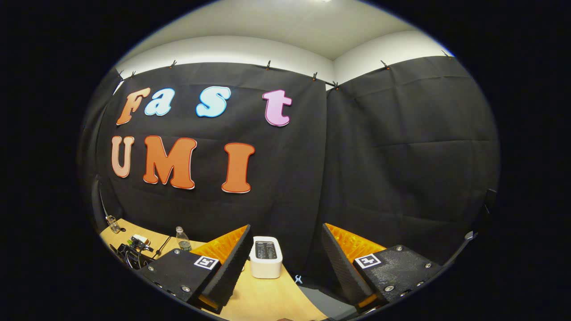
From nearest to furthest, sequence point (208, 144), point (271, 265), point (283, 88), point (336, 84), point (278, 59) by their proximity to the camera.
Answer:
point (271, 265)
point (208, 144)
point (283, 88)
point (336, 84)
point (278, 59)

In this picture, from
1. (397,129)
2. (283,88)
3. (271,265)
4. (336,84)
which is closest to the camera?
(271,265)

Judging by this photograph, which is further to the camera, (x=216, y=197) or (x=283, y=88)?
(x=283, y=88)

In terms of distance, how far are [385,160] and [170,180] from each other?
3.942 ft

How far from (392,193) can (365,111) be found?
1.901 feet

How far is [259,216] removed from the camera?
83.0 centimetres

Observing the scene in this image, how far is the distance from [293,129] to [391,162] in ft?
2.08

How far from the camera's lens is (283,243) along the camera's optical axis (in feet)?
2.86

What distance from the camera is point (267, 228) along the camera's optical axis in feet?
2.81

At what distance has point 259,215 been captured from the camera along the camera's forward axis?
83.1 centimetres

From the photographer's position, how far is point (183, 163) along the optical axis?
0.65 m

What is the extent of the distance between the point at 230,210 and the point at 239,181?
20.6cm

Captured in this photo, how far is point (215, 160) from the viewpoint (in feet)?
2.39

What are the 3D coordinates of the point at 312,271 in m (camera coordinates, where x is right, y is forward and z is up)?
(0.210, 0.840, -0.995)

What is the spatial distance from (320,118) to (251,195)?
0.76 m

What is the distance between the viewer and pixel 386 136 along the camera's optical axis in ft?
2.04

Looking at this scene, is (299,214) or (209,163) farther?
(299,214)

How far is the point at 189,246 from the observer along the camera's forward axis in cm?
41.2

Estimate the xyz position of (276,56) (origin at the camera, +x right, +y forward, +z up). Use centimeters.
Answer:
(-14.4, 151.4, 176.2)

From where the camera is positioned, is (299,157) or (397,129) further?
(299,157)

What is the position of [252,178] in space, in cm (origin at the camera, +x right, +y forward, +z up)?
(-19.5, 81.3, -9.7)

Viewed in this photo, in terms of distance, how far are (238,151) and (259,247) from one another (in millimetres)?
574

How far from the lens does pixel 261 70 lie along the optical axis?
0.81 metres
